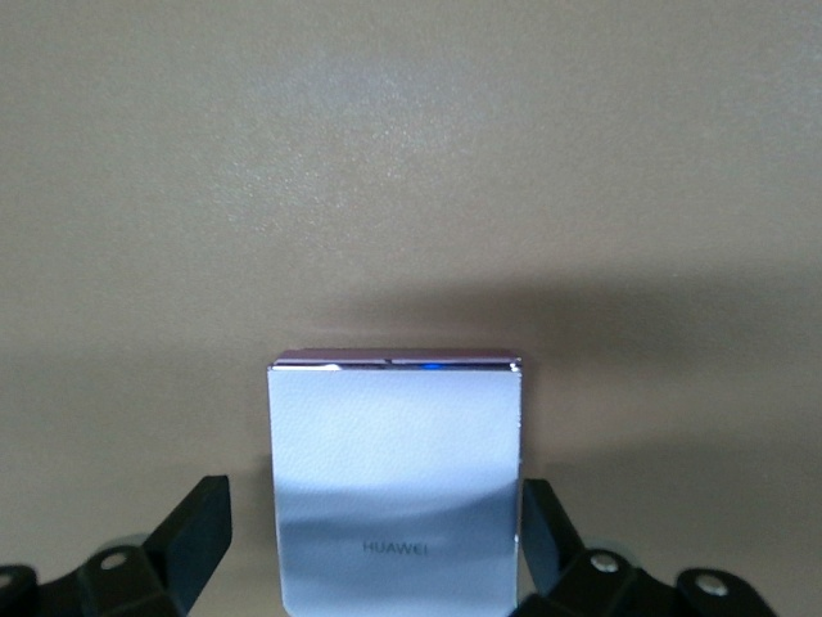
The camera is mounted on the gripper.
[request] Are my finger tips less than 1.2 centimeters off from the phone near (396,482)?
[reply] no
